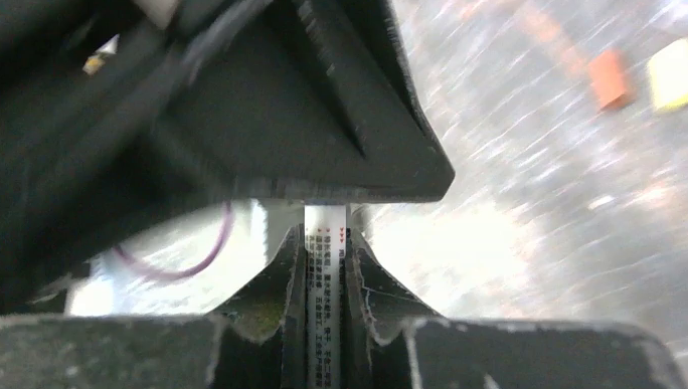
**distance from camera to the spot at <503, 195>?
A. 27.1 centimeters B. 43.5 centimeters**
A. 27.1 centimeters

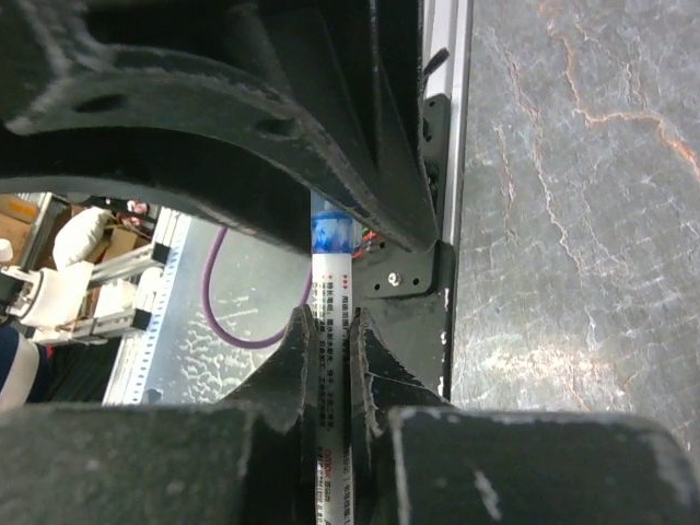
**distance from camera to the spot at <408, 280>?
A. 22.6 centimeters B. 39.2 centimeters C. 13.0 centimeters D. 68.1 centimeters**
B. 39.2 centimeters

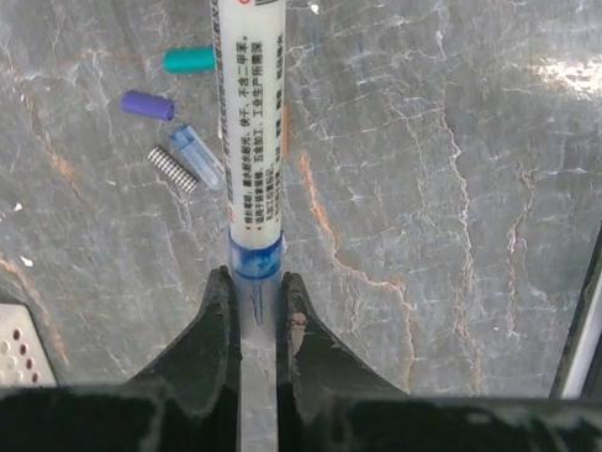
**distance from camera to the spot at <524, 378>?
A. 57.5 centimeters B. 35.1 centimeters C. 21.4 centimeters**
B. 35.1 centimeters

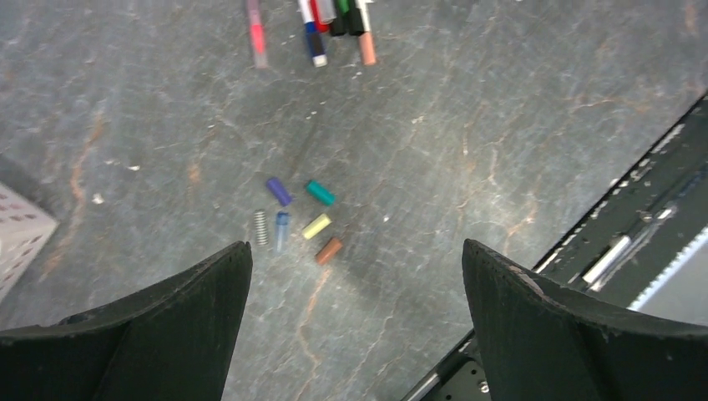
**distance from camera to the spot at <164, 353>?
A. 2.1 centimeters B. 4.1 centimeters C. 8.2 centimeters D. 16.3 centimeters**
C. 8.2 centimeters

